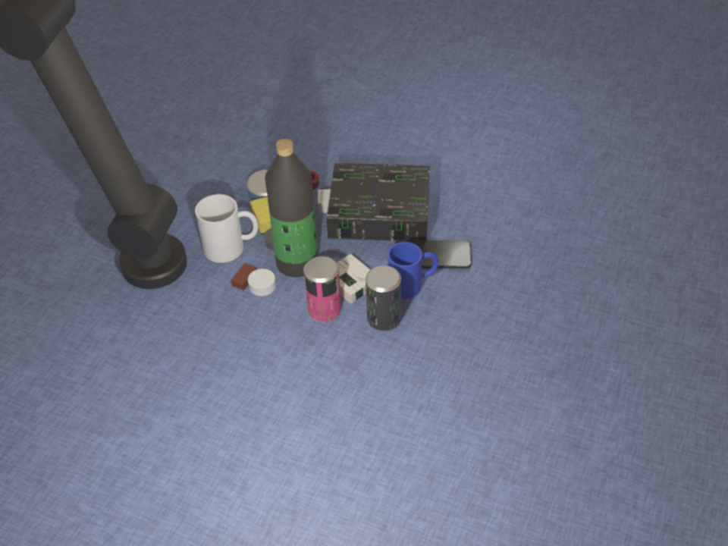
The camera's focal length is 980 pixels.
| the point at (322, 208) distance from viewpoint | 2.11 metres |
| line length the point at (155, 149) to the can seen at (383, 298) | 0.77 metres |
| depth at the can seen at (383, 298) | 1.82 metres |
